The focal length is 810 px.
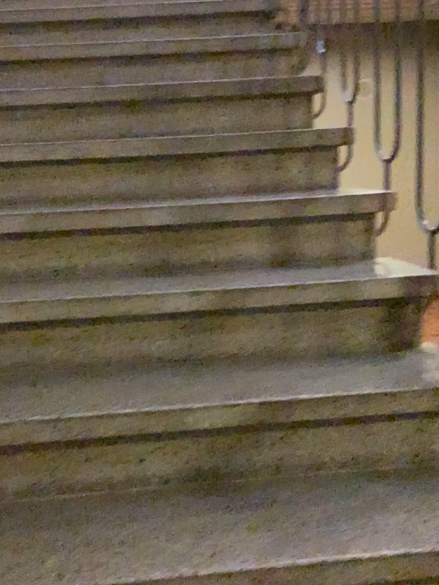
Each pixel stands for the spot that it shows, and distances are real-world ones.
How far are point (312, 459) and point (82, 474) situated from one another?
436mm

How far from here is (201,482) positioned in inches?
59.4

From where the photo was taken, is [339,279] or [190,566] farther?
[339,279]

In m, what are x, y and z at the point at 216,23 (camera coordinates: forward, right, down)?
(2.99, -0.01, -0.97)

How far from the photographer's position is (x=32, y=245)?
6.61ft

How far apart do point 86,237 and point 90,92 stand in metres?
0.69

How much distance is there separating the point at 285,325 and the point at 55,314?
19.8 inches

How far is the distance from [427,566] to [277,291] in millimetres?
723

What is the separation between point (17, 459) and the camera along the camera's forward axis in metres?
1.48

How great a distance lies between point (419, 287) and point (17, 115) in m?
1.34

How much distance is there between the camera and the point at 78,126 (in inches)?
97.2

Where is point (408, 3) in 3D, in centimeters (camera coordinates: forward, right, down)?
(204, 46, -70)

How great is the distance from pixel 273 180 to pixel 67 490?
3.89ft

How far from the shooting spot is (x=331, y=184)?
2300 mm

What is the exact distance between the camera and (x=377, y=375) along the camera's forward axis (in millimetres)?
1622

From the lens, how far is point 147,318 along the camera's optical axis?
178cm

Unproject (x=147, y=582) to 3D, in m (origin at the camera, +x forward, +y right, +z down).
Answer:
(1.20, -0.11, 0.44)

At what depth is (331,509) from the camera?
140cm

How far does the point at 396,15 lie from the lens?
2134 mm
